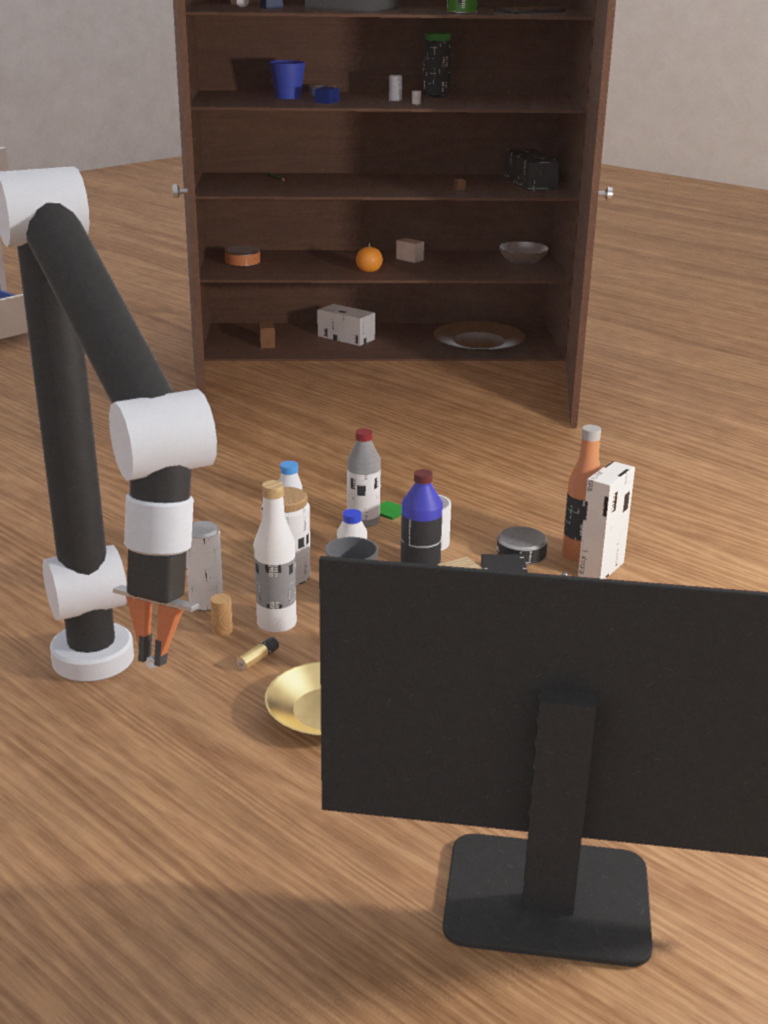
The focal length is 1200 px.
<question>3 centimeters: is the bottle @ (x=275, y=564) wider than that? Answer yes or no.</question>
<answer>yes</answer>
